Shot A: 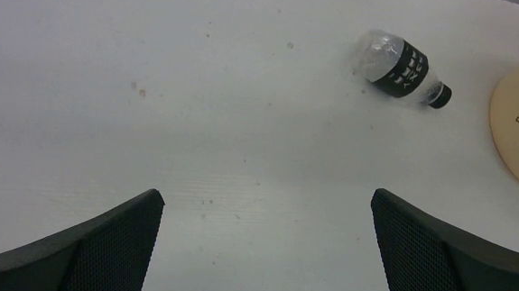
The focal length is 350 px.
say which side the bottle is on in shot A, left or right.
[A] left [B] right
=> [B] right
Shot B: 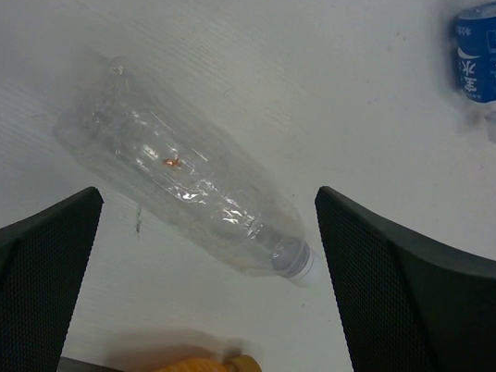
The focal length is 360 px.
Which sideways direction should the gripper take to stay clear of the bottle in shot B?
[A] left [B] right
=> [B] right
